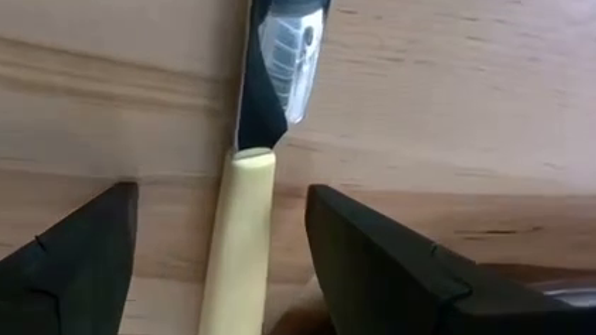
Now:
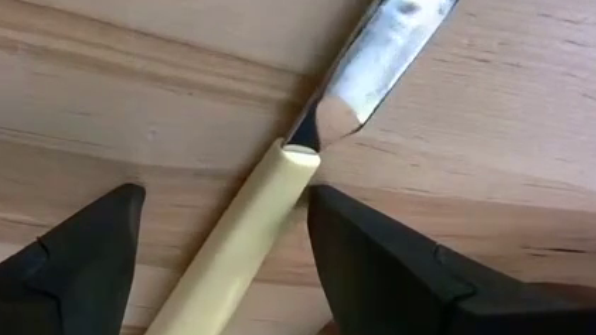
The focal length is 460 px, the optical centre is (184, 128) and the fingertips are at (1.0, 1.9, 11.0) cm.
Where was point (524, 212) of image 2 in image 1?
[453, 199]
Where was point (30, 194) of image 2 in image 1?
out of view
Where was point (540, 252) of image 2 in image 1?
[473, 235]
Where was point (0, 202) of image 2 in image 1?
out of view
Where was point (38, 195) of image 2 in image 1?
out of view
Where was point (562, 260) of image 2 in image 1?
[496, 242]
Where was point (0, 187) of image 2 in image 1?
out of view
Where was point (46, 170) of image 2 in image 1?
out of view
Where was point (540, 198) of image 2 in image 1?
[466, 185]
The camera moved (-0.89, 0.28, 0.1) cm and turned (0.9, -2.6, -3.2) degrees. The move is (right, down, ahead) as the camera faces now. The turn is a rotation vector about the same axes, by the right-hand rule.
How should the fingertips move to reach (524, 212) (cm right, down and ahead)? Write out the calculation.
Same point in image 1: (453, 199)
Lens distortion: small
Without the rotation = (453, 199) rotated by (-0.9, 2.6, 3.2) degrees = (478, 225)
Disparity in x = 478 - 524 = -46 px
Pixels from centre = 478 - 184 = 294 px
Depth = (focal length * move right - pixels from centre * move ahead) / disparity = (460 * (-0.89) - 294 * 0.1) / (-46) = (-409.4 - 29.4) / (-46) = -438.8 / (-46) = 9.5 cm
Right of the camera = (x - centre x) * depth / focal length = (524 - 184) * 9.5 / 460 = 7.0 cm
Down from the camera = (y - centre y) * depth / focal length = (212 - 128) * 9.5 / 460 = 1.7 cm
From the fingertips = (right, down, depth) - fingertips = (7.0, 1.7, 9.5) - (1.0, 1.9, 11.0) = (6.0, -0.2, -1.5) cm
Would the fingertips close on that exact spot? no
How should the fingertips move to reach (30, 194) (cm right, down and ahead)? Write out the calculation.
Same point in image 1: out of view, so can't triangulate
Depth ≈ 9.6 cm
Right of the camera = (x - centre x) * depth / focal length = (30 - 184) * 9.6 / 460 = -3.2 cm
Down from the camera = (y - centre y) * depth / focal length = (194 - 128) * 9.6 / 460 = 1.4 cm
From the fingertips = (right, down, depth) - fingertips = (-3.2, 1.4, 9.6) - (1.0, 1.9, 11.0) = (-4.2, -0.5, -1.4) cm
Would the fingertips close on that exact spot? maybe
